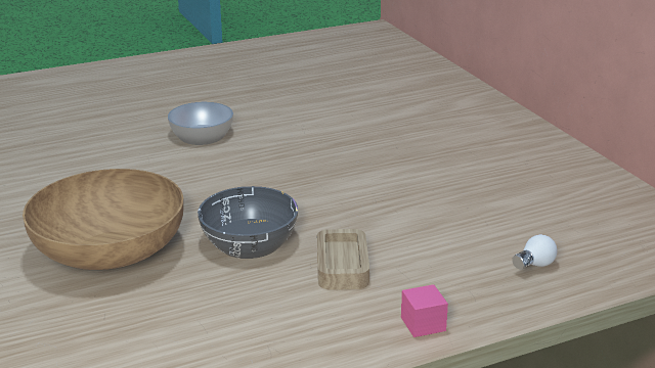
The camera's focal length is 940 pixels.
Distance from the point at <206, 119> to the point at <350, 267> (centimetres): 43.9
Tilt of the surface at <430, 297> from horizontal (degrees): 0
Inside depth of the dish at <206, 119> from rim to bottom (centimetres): 2.9
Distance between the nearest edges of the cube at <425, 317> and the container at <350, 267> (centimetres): 6.4
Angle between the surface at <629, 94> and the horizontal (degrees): 90
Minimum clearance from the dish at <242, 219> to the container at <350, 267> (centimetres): 2.7
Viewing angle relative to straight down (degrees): 62
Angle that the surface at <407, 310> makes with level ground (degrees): 89
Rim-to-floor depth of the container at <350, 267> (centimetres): 1.1
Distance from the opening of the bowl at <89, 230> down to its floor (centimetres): 5.7
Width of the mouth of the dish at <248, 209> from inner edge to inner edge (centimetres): 10.7
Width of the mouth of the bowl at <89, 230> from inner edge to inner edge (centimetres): 16.8
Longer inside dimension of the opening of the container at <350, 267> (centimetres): 7.3
